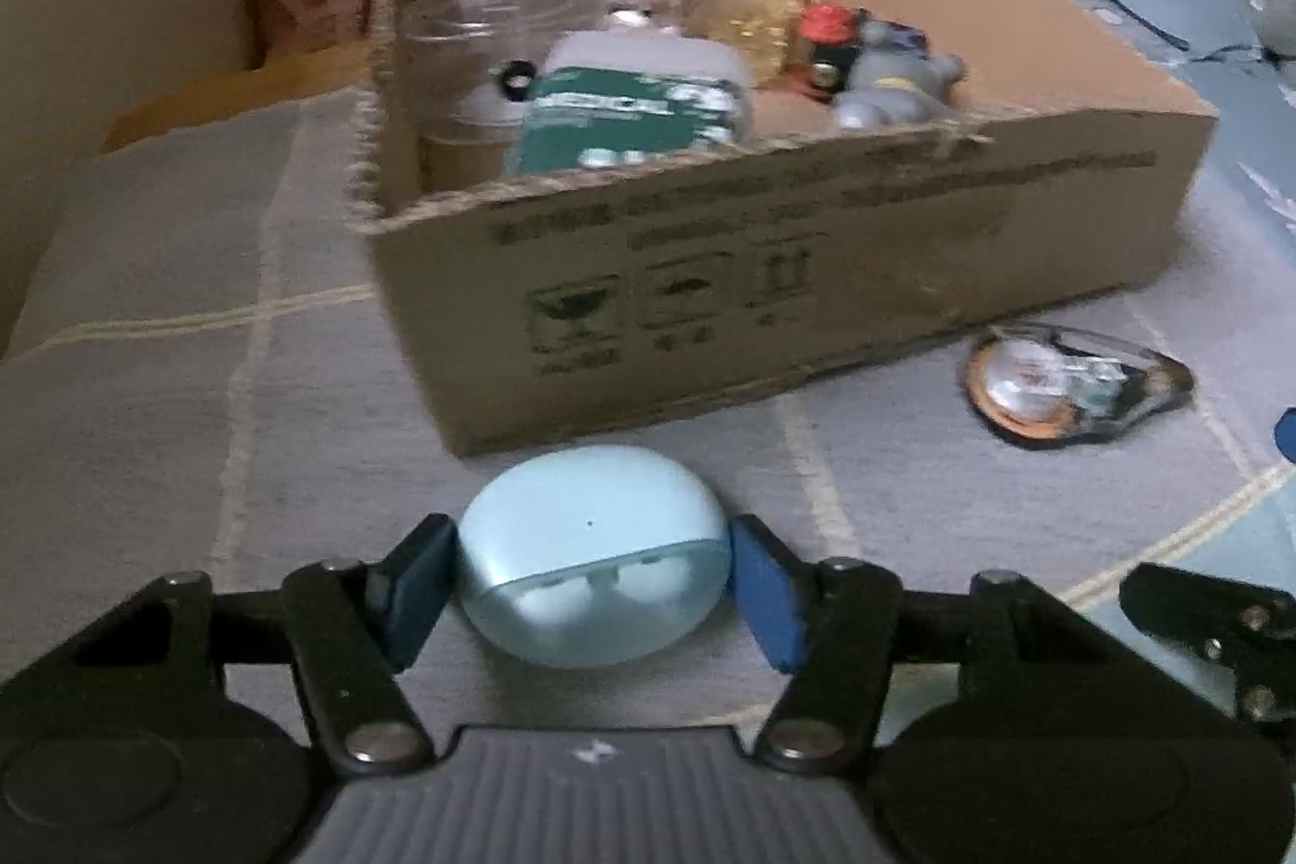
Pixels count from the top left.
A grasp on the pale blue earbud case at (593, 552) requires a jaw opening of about 5.4 cm.
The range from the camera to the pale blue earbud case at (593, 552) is 13.3 cm.
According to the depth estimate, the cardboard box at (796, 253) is 15.5 cm from the camera.
